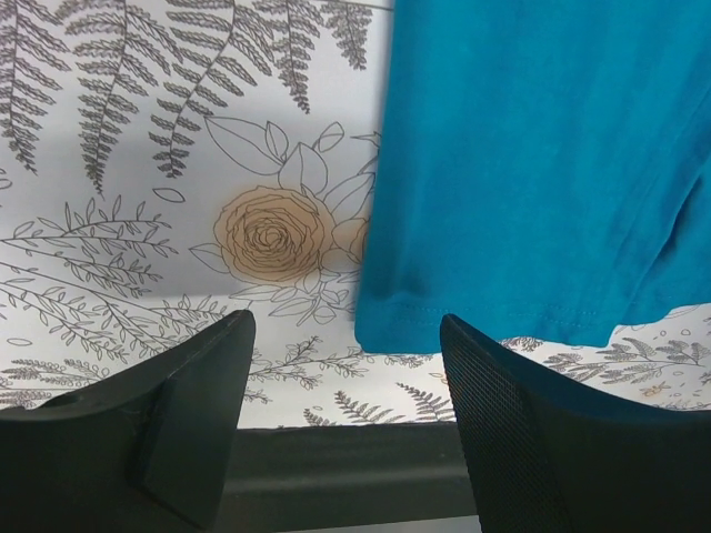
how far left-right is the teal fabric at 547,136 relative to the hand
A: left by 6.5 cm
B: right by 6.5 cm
B
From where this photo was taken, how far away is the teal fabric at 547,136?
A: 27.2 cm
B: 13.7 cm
B
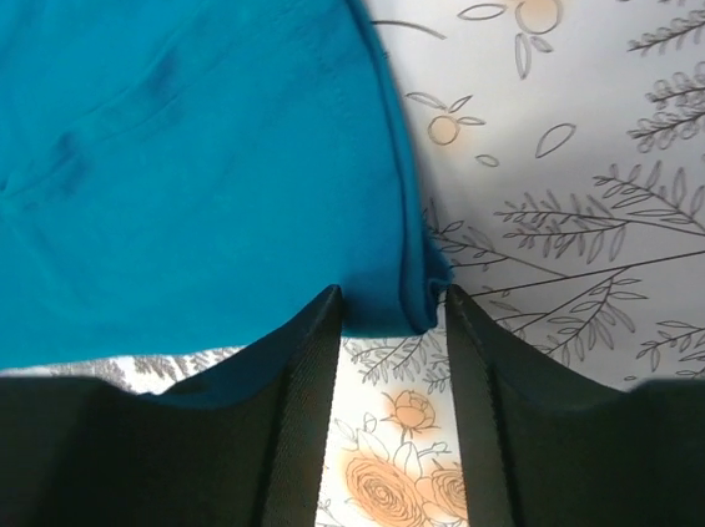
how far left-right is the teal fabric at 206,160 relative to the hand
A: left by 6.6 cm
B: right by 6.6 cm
A
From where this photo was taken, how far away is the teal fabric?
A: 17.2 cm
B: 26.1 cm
A
